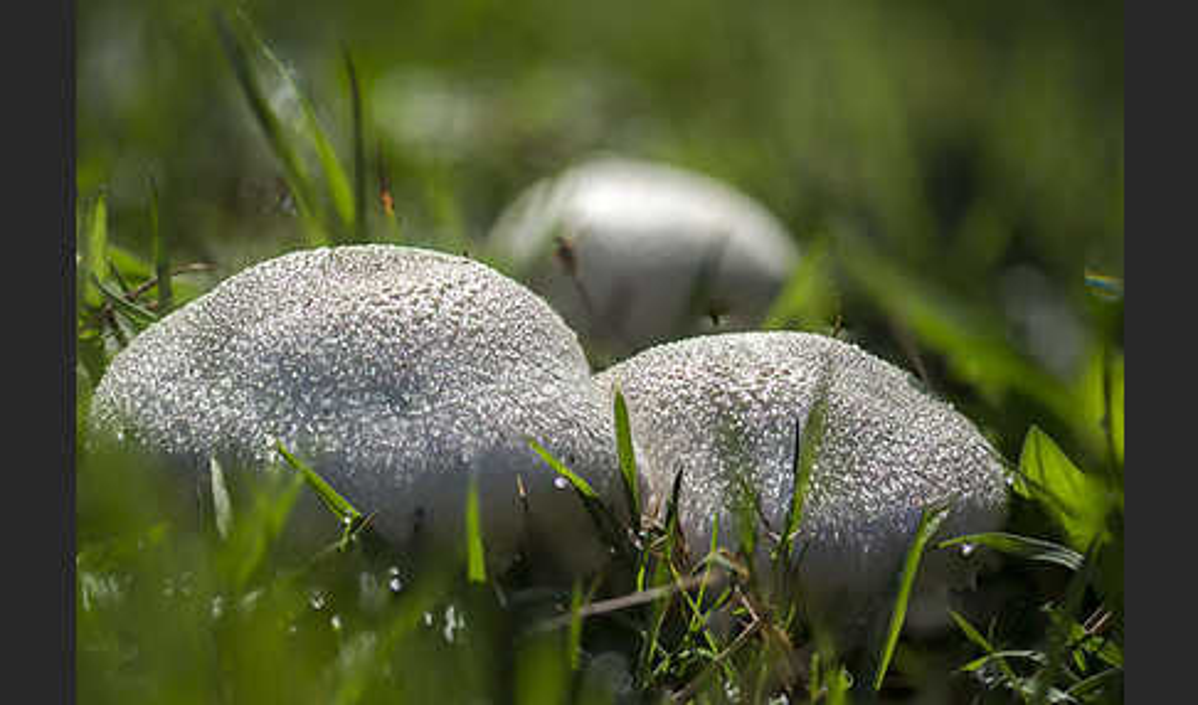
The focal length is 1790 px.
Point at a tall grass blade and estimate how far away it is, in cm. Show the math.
Position in the image: (311, 134)
Edge pixels: (242, 13), (353, 230)
Apparent span = √((353 - 242)² + (230 - 13)²) = 244 px
True span ≈ 4.4 cm
Depth = focal length × true span / apparent span = 1790 × 4.4 / 244 = 32.3 cm
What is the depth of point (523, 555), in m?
0.255
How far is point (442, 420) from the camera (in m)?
0.247
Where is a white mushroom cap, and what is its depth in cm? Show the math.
Position in the image: (378, 393)
Edge pixels: (131, 343), (610, 437)
Apparent span = √((610 - 131)² + (437 - 343)²) = 488 px
True span ≈ 6.9 cm
Depth = focal length × true span / apparent span = 1790 × 6.9 / 488 = 25.3 cm
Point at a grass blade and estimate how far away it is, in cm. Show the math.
Position in the image: (272, 129)
Edge pixels: (215, 11), (324, 242)
Apparent span = √((324 - 215)² + (242 - 11)²) = 255 px
True span ≈ 4.7 cm
Depth = focal length × true span / apparent span = 1790 × 4.7 / 255 = 33.0 cm
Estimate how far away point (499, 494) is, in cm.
24.6
